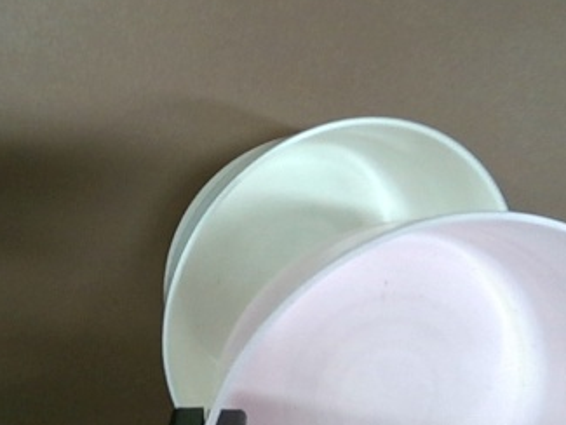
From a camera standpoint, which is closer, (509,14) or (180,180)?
(180,180)

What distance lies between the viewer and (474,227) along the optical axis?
15.6cm

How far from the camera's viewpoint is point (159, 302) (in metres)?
0.229

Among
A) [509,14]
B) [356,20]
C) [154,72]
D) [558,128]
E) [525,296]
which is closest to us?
[525,296]

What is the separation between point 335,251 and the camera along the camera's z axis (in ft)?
0.491

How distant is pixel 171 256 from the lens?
222mm

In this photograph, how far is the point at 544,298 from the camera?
17.0 centimetres

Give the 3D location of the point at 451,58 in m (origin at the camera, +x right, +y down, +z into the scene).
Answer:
(0.063, -0.058, 0.253)

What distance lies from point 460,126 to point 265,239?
0.300 ft

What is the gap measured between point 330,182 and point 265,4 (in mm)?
63

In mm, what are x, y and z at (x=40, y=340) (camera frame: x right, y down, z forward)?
(-78, 41, 215)

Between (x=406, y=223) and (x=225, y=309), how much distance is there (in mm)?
102

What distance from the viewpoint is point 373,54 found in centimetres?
24.0

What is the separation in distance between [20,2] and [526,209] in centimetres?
21.1

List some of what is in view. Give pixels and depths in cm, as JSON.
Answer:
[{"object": "white bowl", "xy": [295, 222], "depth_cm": 23.1}]

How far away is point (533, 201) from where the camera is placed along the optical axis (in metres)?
0.286

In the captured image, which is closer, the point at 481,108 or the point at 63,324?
the point at 63,324

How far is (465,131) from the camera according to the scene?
264 mm
